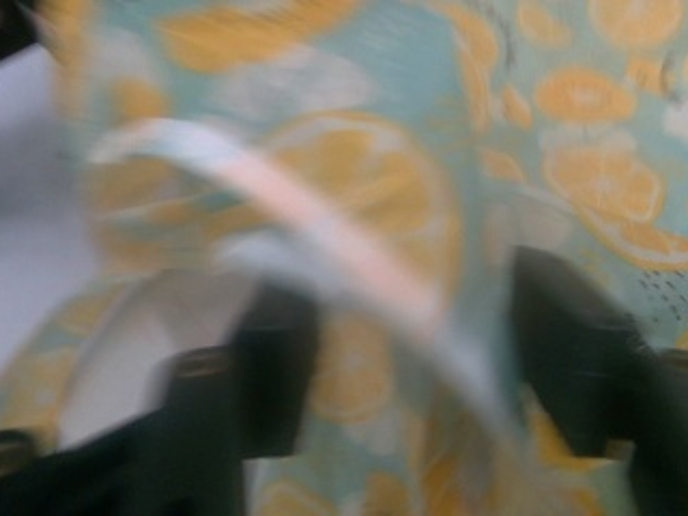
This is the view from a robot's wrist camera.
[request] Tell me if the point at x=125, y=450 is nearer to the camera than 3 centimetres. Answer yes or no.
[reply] no
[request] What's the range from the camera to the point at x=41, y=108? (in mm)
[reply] 385
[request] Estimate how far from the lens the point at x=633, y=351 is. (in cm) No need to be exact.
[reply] 7
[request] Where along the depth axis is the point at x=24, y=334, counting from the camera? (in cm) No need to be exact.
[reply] 27
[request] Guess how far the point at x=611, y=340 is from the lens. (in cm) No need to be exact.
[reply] 7
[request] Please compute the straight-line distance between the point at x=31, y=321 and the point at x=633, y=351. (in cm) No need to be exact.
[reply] 30
